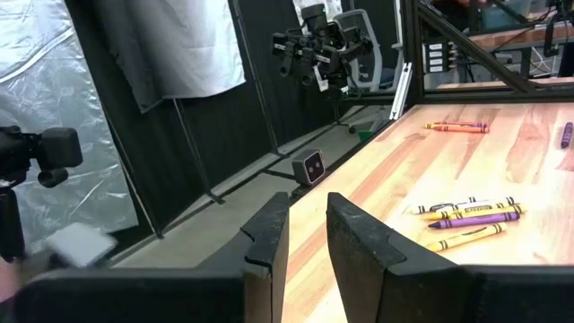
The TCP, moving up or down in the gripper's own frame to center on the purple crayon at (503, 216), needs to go 116 mm down.
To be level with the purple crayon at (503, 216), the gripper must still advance 182 mm.
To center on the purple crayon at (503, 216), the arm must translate right.
